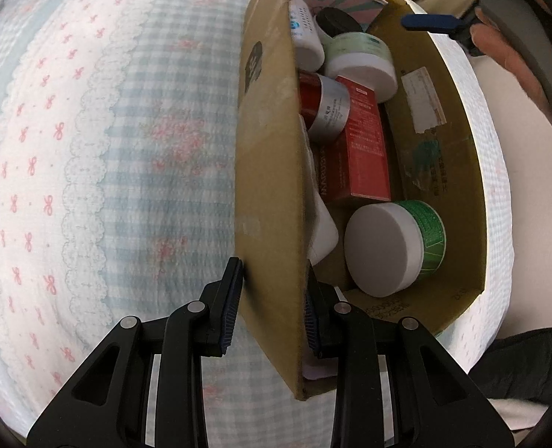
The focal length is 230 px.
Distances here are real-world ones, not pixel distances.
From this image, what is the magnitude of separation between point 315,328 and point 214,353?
0.036 metres

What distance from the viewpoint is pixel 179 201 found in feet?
0.421

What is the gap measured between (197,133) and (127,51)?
104 mm

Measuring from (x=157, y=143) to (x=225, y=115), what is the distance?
5.1 cm

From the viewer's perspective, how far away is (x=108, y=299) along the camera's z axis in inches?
4.21

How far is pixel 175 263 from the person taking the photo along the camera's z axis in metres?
0.125

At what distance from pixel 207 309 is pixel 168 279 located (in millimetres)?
62

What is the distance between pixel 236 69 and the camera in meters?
0.147

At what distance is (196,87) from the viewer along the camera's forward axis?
13.4 cm

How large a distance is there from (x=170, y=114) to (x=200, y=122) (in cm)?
2.2

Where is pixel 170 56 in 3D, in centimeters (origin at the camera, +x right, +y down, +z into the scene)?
(-8.1, -12.9, 12.6)

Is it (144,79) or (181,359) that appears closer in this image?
(181,359)

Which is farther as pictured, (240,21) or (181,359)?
(240,21)

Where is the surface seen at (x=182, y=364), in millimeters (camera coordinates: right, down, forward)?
(-26, 40, 51)

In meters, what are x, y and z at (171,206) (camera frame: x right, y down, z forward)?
(-0.063, -0.010, 0.127)

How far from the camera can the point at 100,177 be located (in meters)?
0.109

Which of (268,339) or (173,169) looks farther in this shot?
(173,169)

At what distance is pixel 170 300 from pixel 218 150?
0.100 meters

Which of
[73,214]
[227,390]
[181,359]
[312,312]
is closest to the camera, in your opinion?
[181,359]

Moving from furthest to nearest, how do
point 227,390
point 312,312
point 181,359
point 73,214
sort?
point 227,390 > point 73,214 > point 312,312 > point 181,359

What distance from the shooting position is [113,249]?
11.1cm

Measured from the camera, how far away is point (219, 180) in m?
0.139

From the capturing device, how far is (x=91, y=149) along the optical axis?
10.6 centimetres
